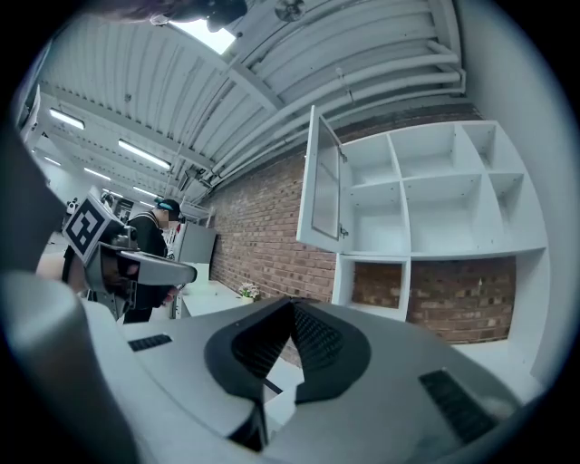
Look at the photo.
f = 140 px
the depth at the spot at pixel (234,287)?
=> 151.1 centimetres
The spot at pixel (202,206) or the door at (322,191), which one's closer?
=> the door at (322,191)
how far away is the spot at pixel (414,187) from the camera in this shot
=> 48.6 centimetres
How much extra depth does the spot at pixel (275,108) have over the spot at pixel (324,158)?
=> 64.0 centimetres
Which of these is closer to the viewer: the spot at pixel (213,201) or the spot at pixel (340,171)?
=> the spot at pixel (340,171)
